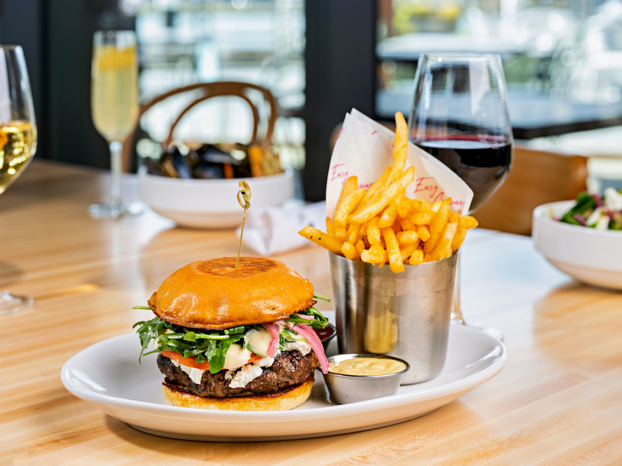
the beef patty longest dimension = 10cm
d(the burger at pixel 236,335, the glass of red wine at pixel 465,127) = 30cm
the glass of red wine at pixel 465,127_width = 8cm
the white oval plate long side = 28cm
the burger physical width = 12cm
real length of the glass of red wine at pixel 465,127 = 23cm
